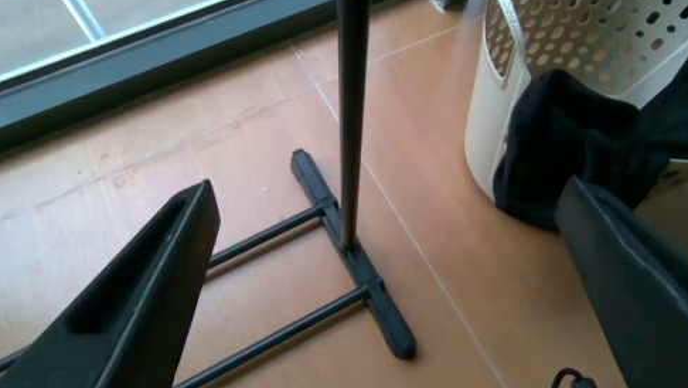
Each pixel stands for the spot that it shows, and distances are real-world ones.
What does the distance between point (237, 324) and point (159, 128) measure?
1.432ft

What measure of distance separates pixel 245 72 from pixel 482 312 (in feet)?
2.243

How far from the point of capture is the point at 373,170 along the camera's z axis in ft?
2.859

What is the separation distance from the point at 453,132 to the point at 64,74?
2.583ft

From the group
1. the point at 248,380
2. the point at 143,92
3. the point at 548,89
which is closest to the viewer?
the point at 548,89

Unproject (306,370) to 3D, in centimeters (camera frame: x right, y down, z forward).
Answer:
(-5.8, 27.4, 70.6)

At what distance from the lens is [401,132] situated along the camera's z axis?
0.918 metres

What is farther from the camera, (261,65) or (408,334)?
(261,65)

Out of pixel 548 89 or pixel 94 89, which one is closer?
pixel 548 89

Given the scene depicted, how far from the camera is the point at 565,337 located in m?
0.721

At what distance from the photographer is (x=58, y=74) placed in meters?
0.947

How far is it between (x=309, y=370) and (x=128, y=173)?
1.645 feet

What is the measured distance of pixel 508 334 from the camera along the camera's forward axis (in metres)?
0.729

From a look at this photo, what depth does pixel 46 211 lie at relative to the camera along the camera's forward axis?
839mm

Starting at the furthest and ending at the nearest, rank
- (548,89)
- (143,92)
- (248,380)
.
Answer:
(143,92), (248,380), (548,89)

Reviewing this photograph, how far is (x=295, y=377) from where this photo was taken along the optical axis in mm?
701

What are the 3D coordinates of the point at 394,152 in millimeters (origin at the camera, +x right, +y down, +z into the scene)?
(98, -80, 896)

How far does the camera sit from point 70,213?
83.6 cm

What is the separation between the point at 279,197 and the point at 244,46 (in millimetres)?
364

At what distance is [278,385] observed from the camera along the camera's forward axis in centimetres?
69.6

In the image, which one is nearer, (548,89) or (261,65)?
(548,89)

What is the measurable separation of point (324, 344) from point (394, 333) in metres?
0.112

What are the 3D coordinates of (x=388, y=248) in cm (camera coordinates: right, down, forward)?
(7.8, 9.5, 79.8)
